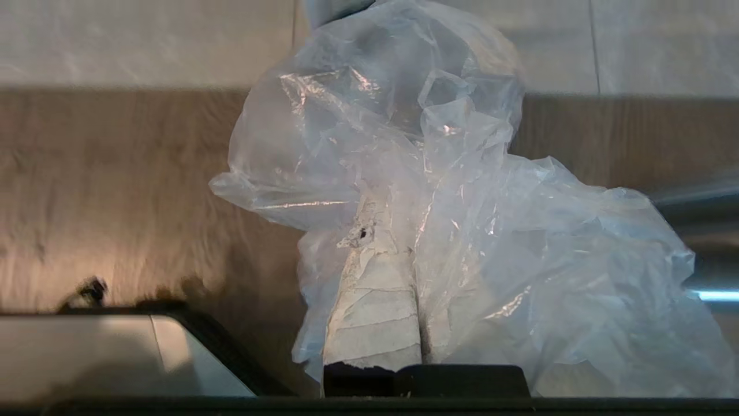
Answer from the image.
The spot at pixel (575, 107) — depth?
Roughly 73.0 cm.
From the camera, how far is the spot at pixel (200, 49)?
Around 73.7 cm.
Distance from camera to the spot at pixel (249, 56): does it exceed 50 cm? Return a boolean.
true
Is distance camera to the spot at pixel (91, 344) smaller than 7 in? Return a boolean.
false
